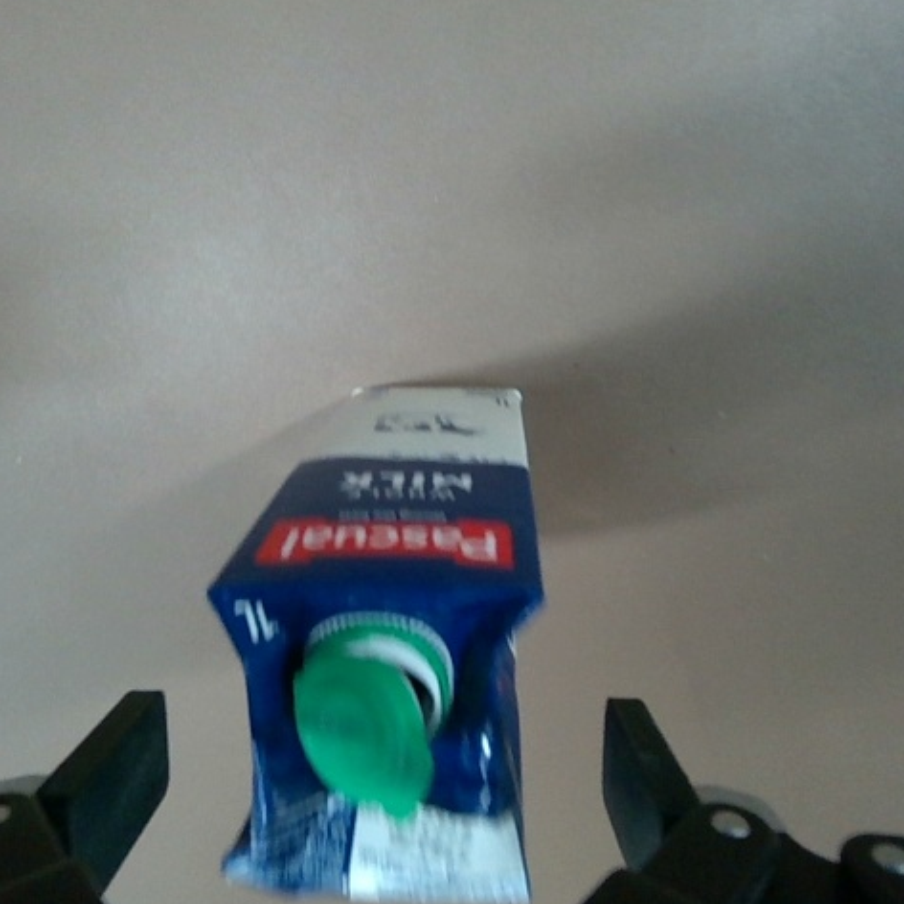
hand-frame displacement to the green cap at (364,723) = 2 millimetres to the left, 15 millimetres up and 25 millimetres back
